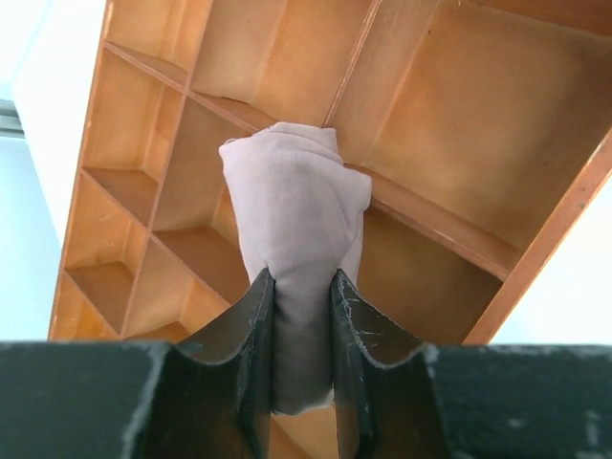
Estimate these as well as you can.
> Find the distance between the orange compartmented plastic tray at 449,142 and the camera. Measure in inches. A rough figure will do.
The depth is 6in.
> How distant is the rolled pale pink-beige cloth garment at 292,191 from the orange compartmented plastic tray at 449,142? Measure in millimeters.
Close to 79mm.
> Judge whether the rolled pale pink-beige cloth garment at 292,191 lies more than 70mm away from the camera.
yes
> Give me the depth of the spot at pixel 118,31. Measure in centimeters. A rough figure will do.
It's 22cm away.
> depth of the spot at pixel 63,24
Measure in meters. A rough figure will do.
0.34m or so.
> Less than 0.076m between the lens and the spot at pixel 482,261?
no
